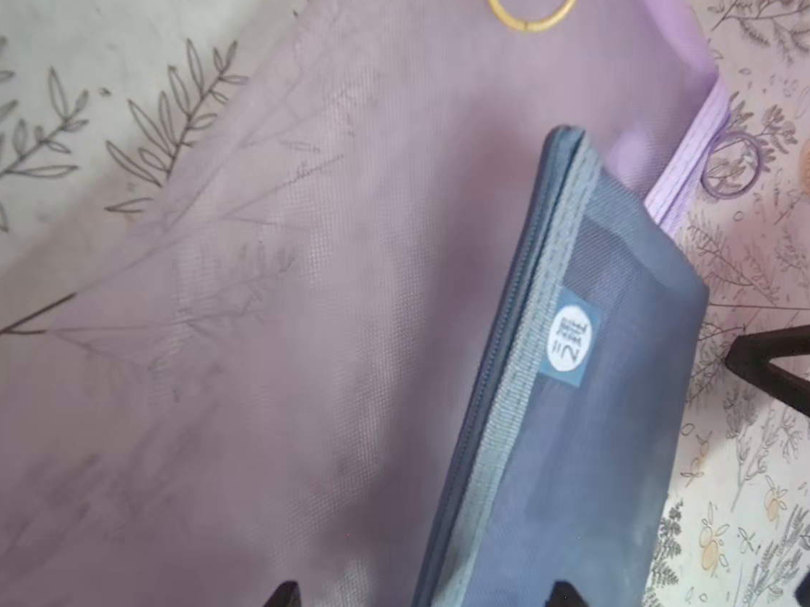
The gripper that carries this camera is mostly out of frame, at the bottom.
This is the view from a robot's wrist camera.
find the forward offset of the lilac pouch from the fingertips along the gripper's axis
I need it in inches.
0.8

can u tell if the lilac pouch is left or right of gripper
left

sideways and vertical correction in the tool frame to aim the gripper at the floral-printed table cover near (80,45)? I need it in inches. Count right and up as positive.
[-2.5, 3.6]

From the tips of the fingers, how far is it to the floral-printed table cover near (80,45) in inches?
4.6

